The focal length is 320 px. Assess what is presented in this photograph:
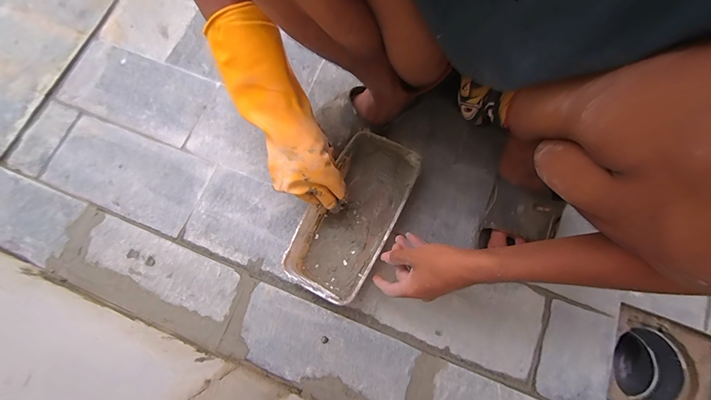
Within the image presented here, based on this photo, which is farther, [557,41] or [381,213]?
[381,213]

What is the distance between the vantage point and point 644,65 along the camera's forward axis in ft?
0.661

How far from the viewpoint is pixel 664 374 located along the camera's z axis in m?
0.496

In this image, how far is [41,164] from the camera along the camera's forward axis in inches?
22.22

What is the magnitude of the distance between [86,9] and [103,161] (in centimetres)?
34.9

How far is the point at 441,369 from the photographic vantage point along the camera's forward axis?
454 millimetres

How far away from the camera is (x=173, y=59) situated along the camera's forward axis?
2.060ft

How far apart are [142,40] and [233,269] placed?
50.9 centimetres

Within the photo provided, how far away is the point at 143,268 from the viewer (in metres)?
0.507

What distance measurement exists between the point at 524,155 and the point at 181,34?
2.241 feet

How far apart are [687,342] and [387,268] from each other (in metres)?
0.457

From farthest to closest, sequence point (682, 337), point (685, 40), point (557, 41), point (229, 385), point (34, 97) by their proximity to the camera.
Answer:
point (34, 97)
point (682, 337)
point (229, 385)
point (557, 41)
point (685, 40)

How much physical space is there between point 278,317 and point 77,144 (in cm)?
48.6

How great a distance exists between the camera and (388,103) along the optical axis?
0.504m

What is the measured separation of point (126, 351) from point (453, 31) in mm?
509

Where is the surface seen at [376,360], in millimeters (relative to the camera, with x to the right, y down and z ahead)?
(31, 234, 463)

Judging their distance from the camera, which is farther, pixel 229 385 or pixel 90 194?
pixel 90 194

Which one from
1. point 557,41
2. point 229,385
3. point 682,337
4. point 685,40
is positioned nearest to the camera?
point 685,40

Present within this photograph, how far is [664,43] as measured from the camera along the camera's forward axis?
0.623 ft

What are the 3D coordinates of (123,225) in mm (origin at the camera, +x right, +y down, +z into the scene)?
(-387, 43, 527)

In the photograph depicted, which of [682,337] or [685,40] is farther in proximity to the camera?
[682,337]

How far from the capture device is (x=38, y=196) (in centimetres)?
54.0

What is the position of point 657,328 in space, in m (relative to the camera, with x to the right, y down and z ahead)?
(0.462, 0.197, 0.485)
